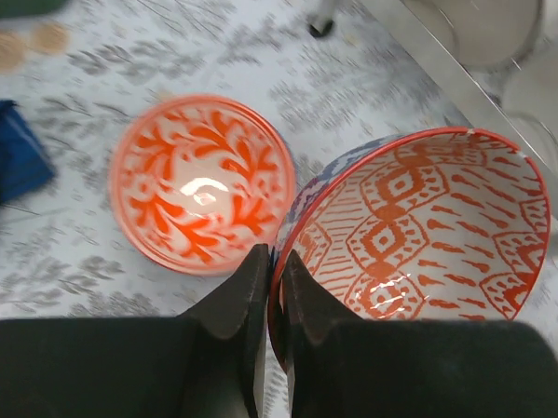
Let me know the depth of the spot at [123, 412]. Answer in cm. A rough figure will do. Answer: Roughly 3 centimeters
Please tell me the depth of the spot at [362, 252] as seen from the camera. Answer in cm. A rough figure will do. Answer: Roughly 18 centimeters
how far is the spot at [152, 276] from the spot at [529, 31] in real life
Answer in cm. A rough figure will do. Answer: Roughly 30 centimeters
